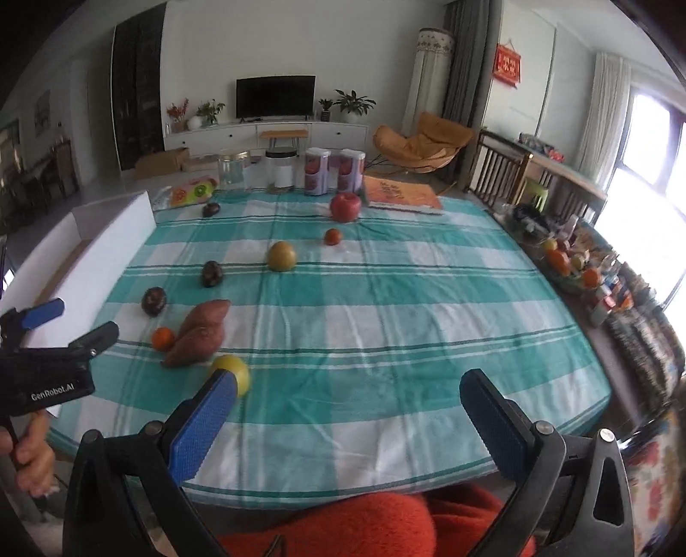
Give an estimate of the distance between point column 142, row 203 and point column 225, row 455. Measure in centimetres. My estimate is 52.3 centimetres.
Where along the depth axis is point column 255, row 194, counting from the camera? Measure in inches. Estimated at 25.1 inches.
